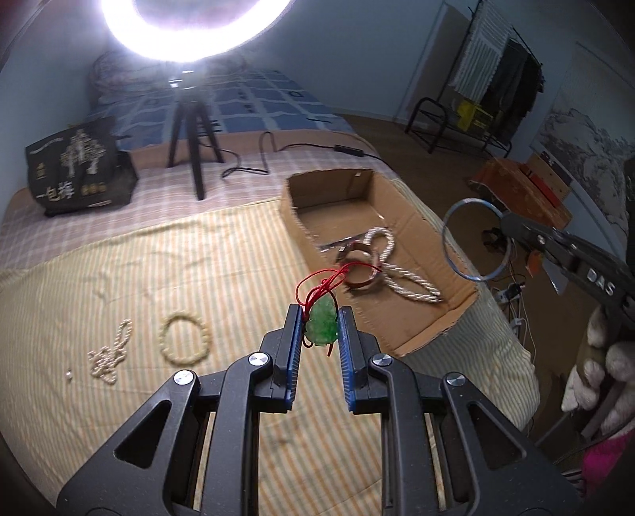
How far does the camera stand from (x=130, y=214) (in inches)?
11.61

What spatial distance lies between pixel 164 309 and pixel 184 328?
35 millimetres

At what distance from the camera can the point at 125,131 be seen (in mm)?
459

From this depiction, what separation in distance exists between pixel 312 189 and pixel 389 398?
0.321 meters

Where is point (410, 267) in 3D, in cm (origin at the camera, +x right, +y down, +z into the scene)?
(13.6, 2.5, 34.1)

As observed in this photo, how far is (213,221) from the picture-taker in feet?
1.041

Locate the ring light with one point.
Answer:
(190, 35)

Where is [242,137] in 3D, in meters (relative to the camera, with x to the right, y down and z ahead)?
(-0.170, -0.257, 0.495)

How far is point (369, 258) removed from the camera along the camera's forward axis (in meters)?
0.329

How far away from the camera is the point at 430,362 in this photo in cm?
25.7

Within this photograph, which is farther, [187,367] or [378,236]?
[378,236]

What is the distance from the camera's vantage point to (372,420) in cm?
20.4

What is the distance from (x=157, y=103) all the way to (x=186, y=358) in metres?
0.868

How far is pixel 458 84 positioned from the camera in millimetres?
1302

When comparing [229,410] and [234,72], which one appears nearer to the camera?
[229,410]

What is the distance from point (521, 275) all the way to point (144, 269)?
57.96 inches

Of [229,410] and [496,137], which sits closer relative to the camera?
[229,410]

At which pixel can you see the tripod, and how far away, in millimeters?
[195,134], 305 millimeters

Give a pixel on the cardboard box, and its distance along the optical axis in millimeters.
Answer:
[412,317], 287 millimeters

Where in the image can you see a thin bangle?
[474, 237]

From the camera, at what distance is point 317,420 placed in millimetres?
196
